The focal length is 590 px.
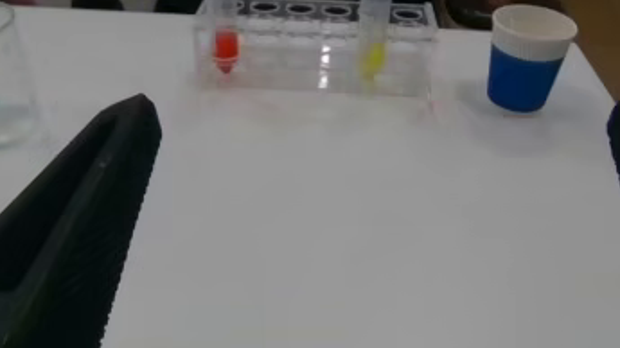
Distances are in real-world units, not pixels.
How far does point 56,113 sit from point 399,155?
0.325 meters

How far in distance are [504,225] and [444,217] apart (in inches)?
1.82

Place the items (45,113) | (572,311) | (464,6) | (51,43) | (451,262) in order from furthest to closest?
1. (464,6)
2. (51,43)
3. (45,113)
4. (451,262)
5. (572,311)

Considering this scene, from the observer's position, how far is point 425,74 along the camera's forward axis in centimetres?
59.0

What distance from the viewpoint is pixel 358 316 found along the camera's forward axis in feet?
1.262

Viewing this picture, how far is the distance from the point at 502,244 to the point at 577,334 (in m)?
0.084

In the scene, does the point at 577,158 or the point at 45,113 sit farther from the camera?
the point at 45,113

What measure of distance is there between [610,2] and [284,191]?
8.847 ft

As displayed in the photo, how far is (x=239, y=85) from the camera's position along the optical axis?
1.988 feet

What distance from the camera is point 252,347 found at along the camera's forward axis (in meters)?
0.367

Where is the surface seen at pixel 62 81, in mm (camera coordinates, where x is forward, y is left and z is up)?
(608, 254, 96)

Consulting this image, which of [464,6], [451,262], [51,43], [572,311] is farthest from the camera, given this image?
[464,6]

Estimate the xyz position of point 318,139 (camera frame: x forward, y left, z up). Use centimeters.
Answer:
(53.5, -0.9, 3.2)

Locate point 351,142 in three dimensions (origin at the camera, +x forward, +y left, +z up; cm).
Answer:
(53.0, -3.9, 2.9)

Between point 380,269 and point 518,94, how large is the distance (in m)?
0.248

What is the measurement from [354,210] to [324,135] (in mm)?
103

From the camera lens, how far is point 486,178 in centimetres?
49.3

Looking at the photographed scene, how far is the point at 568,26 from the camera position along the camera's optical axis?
52.8 centimetres

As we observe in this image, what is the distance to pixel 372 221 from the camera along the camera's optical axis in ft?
1.488

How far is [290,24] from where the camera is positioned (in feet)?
2.124

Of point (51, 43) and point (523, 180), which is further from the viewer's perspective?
point (51, 43)

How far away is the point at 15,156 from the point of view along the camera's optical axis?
512 millimetres

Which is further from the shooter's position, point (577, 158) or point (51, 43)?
point (51, 43)
